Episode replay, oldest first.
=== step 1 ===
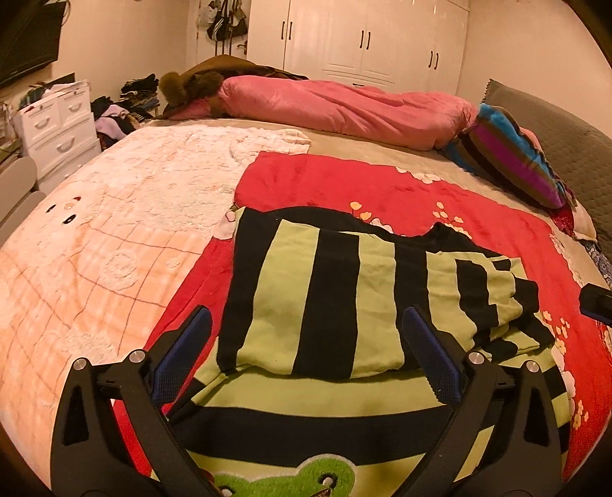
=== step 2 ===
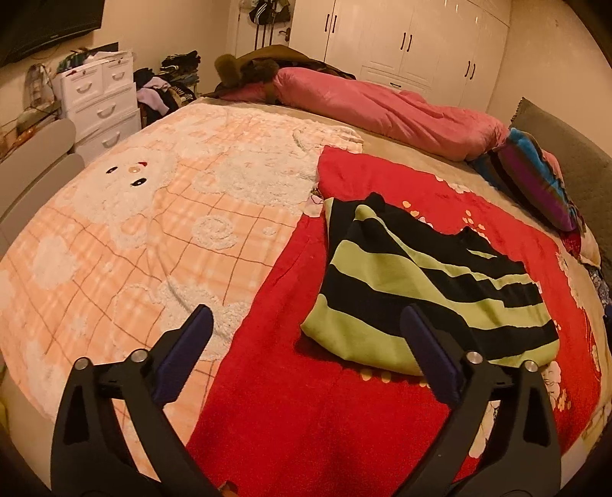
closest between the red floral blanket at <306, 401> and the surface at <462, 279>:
the red floral blanket at <306, 401>
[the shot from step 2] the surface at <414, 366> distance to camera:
18.8 centimetres
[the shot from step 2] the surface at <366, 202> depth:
31.2 centimetres
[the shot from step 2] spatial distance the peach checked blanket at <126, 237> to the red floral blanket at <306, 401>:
31.8 centimetres
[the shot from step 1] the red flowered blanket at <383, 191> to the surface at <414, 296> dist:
22.8 centimetres
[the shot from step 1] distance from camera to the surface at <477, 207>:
41.6 centimetres
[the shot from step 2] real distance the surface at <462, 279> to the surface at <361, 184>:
24.8 centimetres
